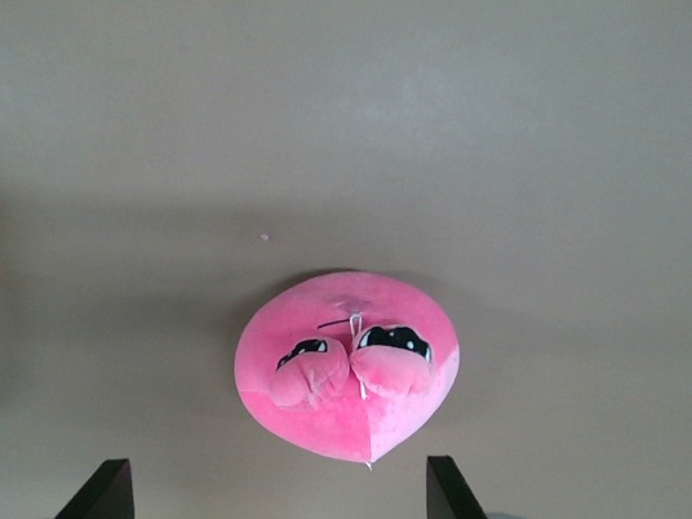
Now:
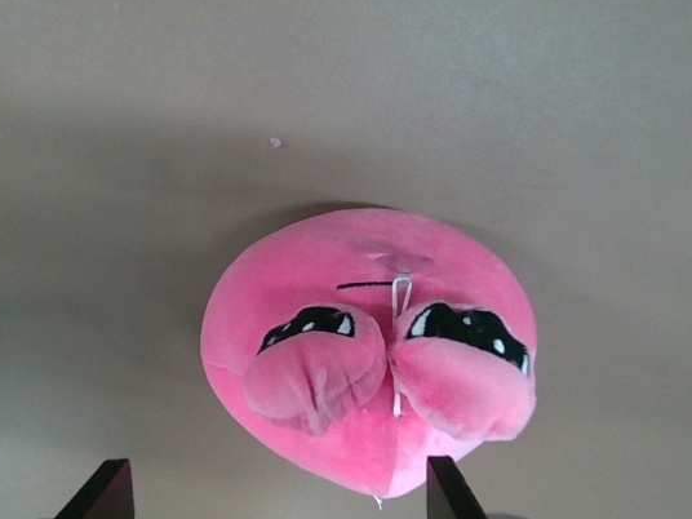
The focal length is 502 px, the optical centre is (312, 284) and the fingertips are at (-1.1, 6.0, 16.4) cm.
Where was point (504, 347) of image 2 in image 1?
[413, 345]
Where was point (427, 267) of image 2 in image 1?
[370, 307]
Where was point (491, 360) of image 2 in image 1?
[404, 353]
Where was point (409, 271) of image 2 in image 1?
[359, 311]
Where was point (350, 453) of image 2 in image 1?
[342, 429]
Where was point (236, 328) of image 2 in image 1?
[259, 363]
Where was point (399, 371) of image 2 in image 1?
[356, 367]
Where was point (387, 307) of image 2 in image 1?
[348, 334]
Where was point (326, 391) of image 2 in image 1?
[315, 381]
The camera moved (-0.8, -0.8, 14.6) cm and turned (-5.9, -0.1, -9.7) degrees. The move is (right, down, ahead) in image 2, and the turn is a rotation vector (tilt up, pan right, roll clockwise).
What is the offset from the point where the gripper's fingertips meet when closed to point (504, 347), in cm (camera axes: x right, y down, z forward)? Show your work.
Match in image 1: (413, 345)
Lens distortion: small
Corrected for the turn = (413, 345) rotated by (5.9, 0.1, 9.7) degrees = (406, 309)
Parallax in x = 406 - 504 = -98 px
Pixels from centre = 406 - 312 = 94 px
Depth = (focal length * move right - pixels from centre * move ahead) / parallax = (502 * (-0.8) - 94 * 14.6) / (-98) = (-401.6 - 1372.4) / (-98) = -1774 / (-98) = 18.1 cm
Right of the camera = (x - centre x) * depth / focal length = (504 - 312) * 18.1 / 502 = 6.9 cm
Down from the camera = (y - centre y) * depth / focal length = (347 - 284) * 18.1 / 502 = 2.3 cm
Offset = (right, down, depth) - fingertips = (6.9, 2.3, 18.1) - (-1.1, 6.0, 16.4) = (8.0, -3.7, 1.7) cm
Would the fingertips close on that exact spot? no
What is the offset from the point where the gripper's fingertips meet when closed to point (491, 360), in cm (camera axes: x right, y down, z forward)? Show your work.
Match in image 1: (404, 353)
Lens distortion: small
Corrected for the turn = (404, 353) rotated by (5.9, 0.1, 9.7) degrees = (395, 316)
Parallax in x = 395 - 491 = -96 px
Pixels from centre = 395 - 312 = 83 px
Depth = (focal length * move right - pixels from centre * move ahead) / parallax = (502 * (-0.8) - 83 * 14.6) / (-96) = (-401.6 - 1211.8) / (-96) = -1613.4 / (-96) = 16.8 cm
Right of the camera = (x - centre x) * depth / focal length = (491 - 312) * 16.8 / 502 = 6.0 cm
Down from the camera = (y - centre y) * depth / focal length = (360 - 284) * 16.8 / 502 = 2.5 cm
Offset = (right, down, depth) - fingertips = (6.0, 2.5, 16.8) - (-1.1, 6.0, 16.4) = (7.1, -3.5, 0.4) cm
Would the fingertips close on that exact spot? no
